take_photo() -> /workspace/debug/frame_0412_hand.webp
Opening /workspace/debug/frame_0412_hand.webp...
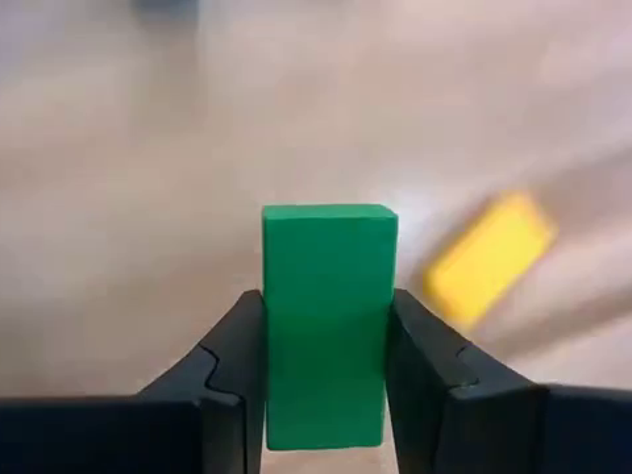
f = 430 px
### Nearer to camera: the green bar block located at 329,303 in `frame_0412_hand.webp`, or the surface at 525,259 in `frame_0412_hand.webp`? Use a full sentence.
Looking at the green bar block located at 329,303 in `frame_0412_hand.webp` and the surface at 525,259 in `frame_0412_hand.webp`, the camera sits closer to the green bar block located at 329,303 in `frame_0412_hand.webp`.

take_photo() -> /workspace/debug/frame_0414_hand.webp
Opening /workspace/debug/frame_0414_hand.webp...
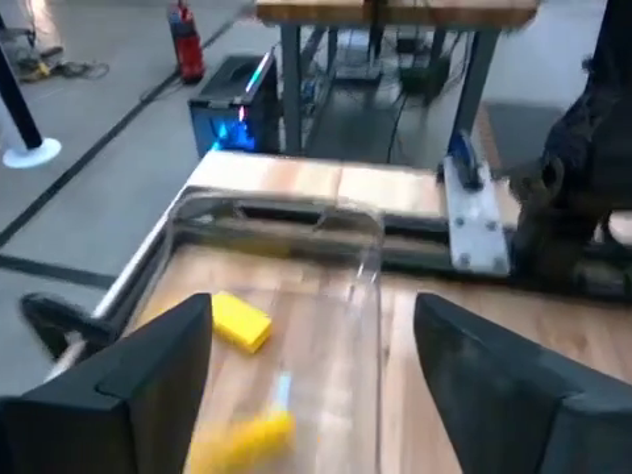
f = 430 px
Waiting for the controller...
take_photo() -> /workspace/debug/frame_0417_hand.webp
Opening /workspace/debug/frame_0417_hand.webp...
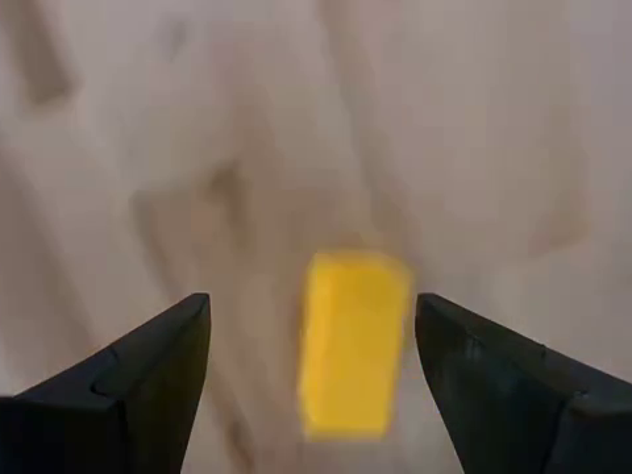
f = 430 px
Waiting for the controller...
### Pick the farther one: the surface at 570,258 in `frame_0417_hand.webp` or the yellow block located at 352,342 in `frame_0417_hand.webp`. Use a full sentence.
Comparing the yellow block located at 352,342 in `frame_0417_hand.webp` and the surface at 570,258 in `frame_0417_hand.webp`, the more distant object is the surface at 570,258 in `frame_0417_hand.webp`.

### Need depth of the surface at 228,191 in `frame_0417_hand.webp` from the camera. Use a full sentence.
The surface at 228,191 in `frame_0417_hand.webp` has a depth from the camera of 16.4 centimetres.

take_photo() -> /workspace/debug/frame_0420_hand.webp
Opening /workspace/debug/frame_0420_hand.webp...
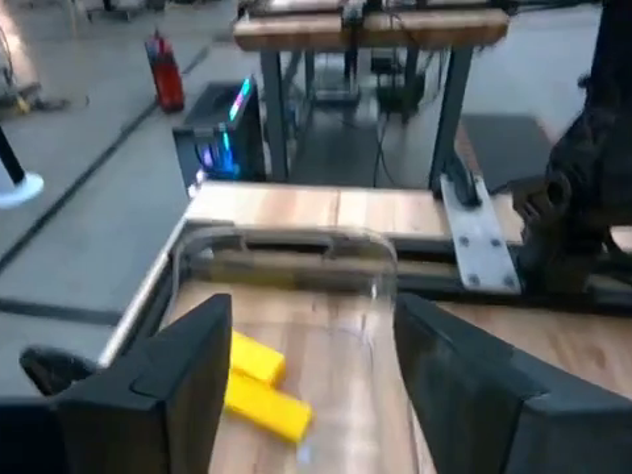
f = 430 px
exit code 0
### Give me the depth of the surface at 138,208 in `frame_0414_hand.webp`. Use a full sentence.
The surface at 138,208 in `frame_0414_hand.webp` has a depth from the camera of 185.9 centimetres.

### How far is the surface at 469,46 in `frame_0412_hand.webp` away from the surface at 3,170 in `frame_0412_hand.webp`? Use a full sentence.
Measured point to point, the surface at 469,46 in `frame_0412_hand.webp` and the surface at 3,170 in `frame_0412_hand.webp` are 23.5 centimetres apart.

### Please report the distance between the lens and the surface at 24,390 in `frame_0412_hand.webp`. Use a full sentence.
The distance between the camera and the surface at 24,390 in `frame_0412_hand.webp` comes out to 17.4 centimetres.

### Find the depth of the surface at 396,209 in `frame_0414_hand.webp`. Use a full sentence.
Measured from the camera, the surface at 396,209 in `frame_0414_hand.webp` is 49.2 centimetres away.

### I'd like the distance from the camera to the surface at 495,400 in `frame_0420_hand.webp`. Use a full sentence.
The camera depth at the surface at 495,400 in `frame_0420_hand.webp` is 6.9 centimetres.

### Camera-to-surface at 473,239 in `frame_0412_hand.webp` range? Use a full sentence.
By my estimate, the surface at 473,239 in `frame_0412_hand.webp` is 21.1 centimetres from the camera.

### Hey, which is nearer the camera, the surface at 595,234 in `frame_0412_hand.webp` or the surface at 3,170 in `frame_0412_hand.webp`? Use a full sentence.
Looking at the surface at 595,234 in `frame_0412_hand.webp` and the surface at 3,170 in `frame_0412_hand.webp`, what sits nearer the lens is the surface at 3,170 in `frame_0412_hand.webp`.

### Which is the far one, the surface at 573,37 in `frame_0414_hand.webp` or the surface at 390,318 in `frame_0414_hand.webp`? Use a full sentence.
Of the surface at 573,37 in `frame_0414_hand.webp` and the surface at 390,318 in `frame_0414_hand.webp`, the one farther from the camera is the surface at 573,37 in `frame_0414_hand.webp`.

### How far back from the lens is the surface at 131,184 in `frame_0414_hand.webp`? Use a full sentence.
The z-distance from the camera to the surface at 131,184 in `frame_0414_hand.webp` is 201.3 centimetres.

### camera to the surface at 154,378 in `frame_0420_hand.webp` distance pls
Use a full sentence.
The camera depth at the surface at 154,378 in `frame_0420_hand.webp` is 6.1 centimetres.

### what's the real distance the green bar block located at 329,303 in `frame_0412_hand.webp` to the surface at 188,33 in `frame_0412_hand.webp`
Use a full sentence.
The direct distance between the green bar block located at 329,303 in `frame_0412_hand.webp` and the surface at 188,33 in `frame_0412_hand.webp` works out to 16.2 centimetres.

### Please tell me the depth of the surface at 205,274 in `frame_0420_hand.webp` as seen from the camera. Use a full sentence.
The surface at 205,274 in `frame_0420_hand.webp` appears at a camera distance of 43.9 centimetres.

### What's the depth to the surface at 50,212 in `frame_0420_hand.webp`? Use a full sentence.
The surface at 50,212 in `frame_0420_hand.webp` is at a depth of 200.8 centimetres.

